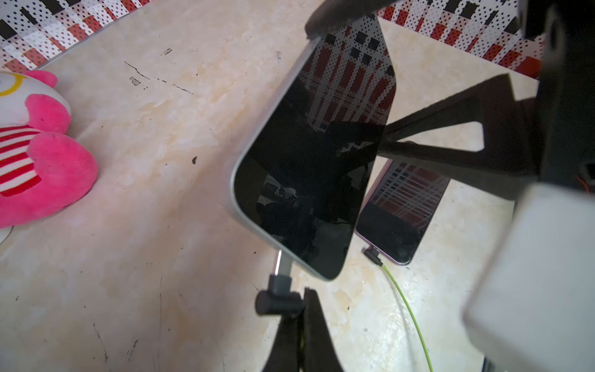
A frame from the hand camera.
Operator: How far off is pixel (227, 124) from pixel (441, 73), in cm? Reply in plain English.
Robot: I'd say 36.2cm.
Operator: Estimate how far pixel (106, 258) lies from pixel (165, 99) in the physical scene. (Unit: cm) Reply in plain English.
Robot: Best guess: 21.9cm.
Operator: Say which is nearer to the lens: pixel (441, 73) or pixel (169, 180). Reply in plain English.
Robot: Pixel (169, 180) is nearer the lens.
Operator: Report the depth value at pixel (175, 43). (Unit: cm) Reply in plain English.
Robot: Depth: 37.6cm.
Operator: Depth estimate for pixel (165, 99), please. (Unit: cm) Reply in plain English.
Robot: About 32.2cm.
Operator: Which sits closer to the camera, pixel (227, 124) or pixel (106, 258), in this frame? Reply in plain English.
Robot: Closer: pixel (106, 258)
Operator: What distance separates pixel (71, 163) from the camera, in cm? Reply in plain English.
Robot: Depth: 21.6cm.
